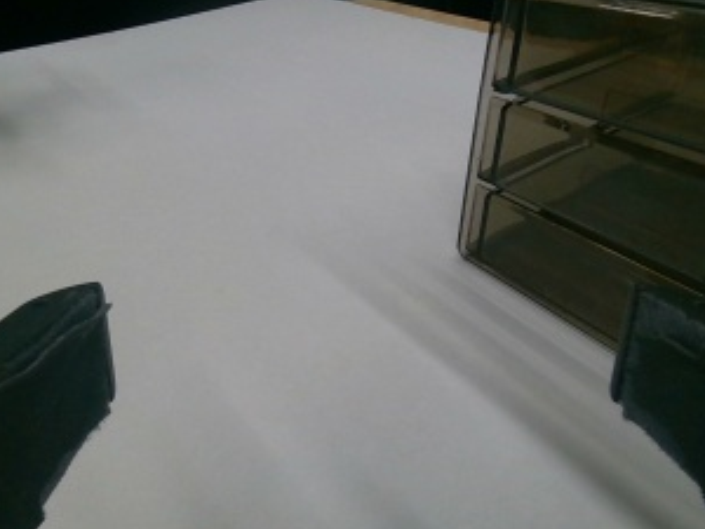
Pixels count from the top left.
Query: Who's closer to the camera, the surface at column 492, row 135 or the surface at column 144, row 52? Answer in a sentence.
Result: The surface at column 492, row 135 is closest.
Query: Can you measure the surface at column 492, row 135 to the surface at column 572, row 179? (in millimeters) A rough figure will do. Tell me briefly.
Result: Looks like 31 mm.
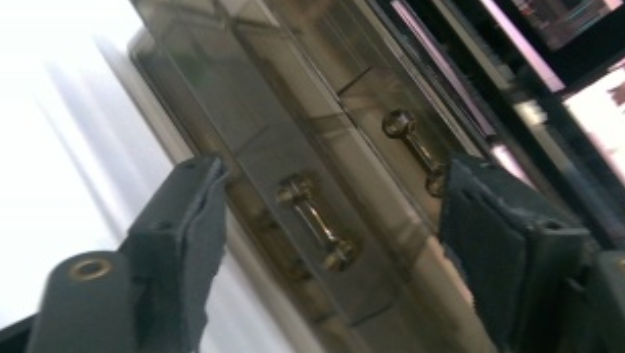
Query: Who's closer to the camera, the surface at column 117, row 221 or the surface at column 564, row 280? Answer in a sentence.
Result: The surface at column 564, row 280 is closest.
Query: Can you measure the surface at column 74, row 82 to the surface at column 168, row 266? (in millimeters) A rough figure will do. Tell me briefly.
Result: Looks like 132 mm.
